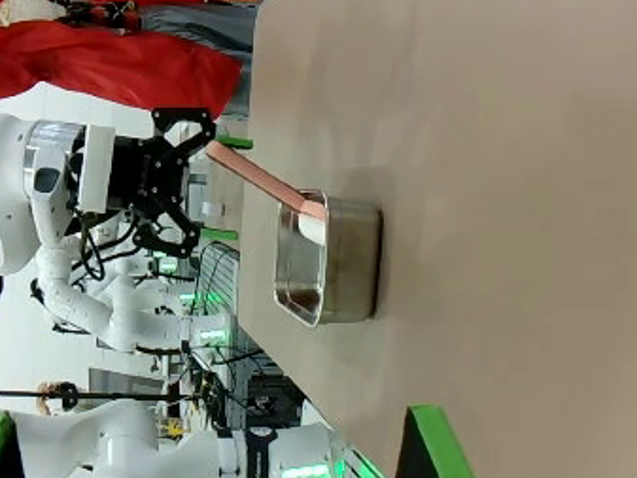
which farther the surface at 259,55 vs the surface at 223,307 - the surface at 223,307
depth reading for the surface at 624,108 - 0.33 m
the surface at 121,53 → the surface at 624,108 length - 1.58 m
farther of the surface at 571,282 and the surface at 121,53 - the surface at 121,53
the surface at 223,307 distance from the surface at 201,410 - 0.42 m
